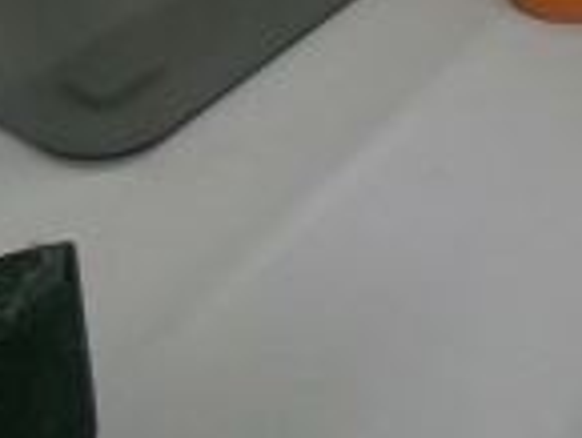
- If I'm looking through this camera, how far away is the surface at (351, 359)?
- From the lens, the surface at (351, 359) is about 18.3 centimeters away.
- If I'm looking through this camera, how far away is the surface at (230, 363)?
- From the lens, the surface at (230, 363) is about 18.4 centimeters away.
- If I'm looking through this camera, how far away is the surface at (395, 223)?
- From the lens, the surface at (395, 223) is about 20.9 centimeters away.
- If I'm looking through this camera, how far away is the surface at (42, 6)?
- From the lens, the surface at (42, 6) is about 18.8 centimeters away.
